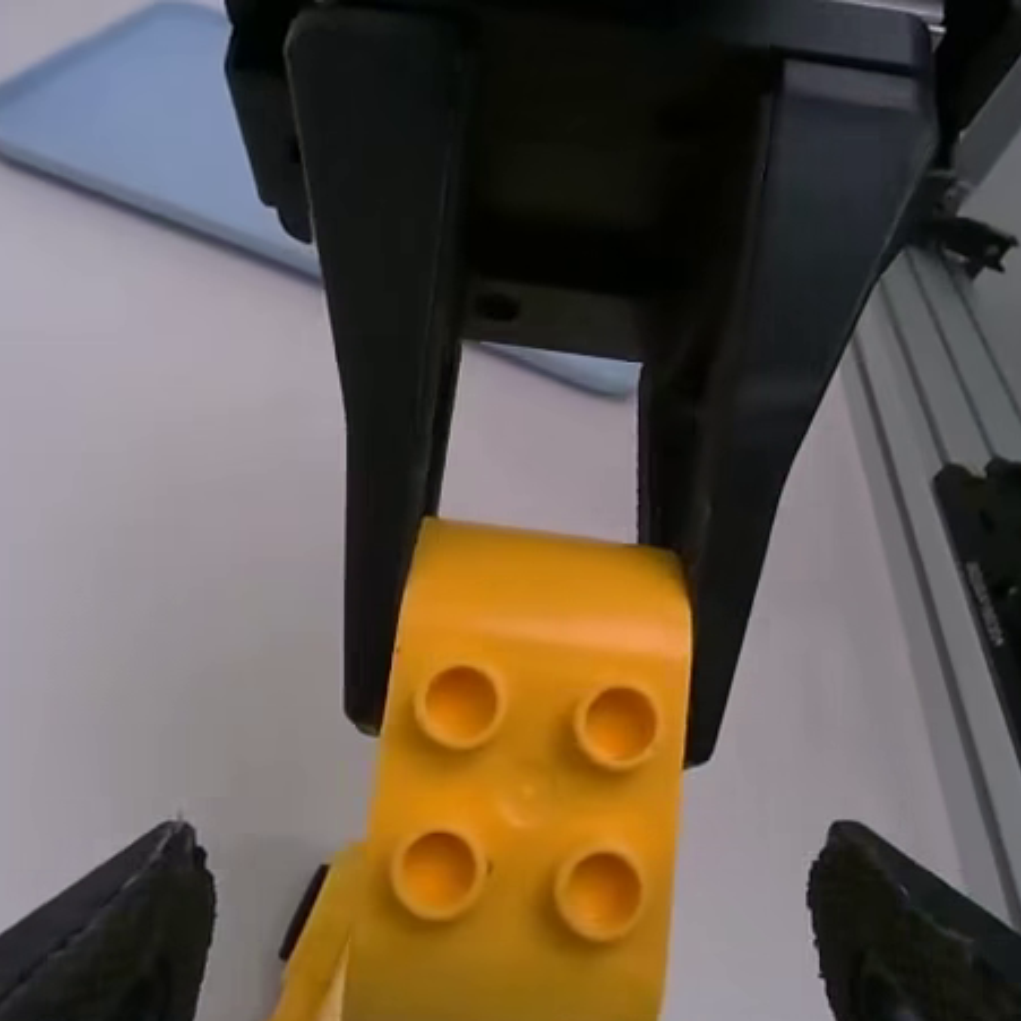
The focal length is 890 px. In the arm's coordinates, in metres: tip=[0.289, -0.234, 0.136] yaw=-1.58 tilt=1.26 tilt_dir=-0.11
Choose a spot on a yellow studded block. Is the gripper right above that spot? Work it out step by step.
Yellow studded block: at (508, 940)
Spot straight below the gripper: (504, 872)
Offset right in the image ≈ -0.001 m
Offset up in the image ≈ -0.009 m
Image right, in the arm's axes = (cos(yaw), sin(yaw)) = (cos(-1.58), sin(-1.58)) = (-0.009, -1.000)
Image up, in the arm's axes = (-sin(yaw), cos(yaw)) = (1.000, -0.009)
Move = offset right × image right + offset up × image up = -0.001 × (-0.009, -1.000) + (-0.009) × (1.000, -0.009) = (-0.009, 0.001) m
New position = tip + move = (0.289, -0.234) + (-0.009, 0.001) = (0.280, -0.233) m
Distance to move = √((-0.009)² + 0.001²) = 0.009 m
Lined up (within 0.02 m)? 0.009 < 0.02, so yes
